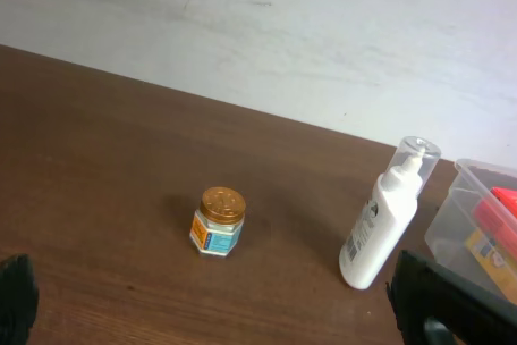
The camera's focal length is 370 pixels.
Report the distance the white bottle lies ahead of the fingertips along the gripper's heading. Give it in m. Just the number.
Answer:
0.159
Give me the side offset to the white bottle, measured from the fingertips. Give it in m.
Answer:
0.131 right
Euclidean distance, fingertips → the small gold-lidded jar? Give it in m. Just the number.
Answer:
0.210
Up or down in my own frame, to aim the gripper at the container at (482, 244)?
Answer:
down
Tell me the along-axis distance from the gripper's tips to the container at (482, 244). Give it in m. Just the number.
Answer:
0.185
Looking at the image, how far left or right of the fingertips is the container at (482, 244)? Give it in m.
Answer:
0.240 right
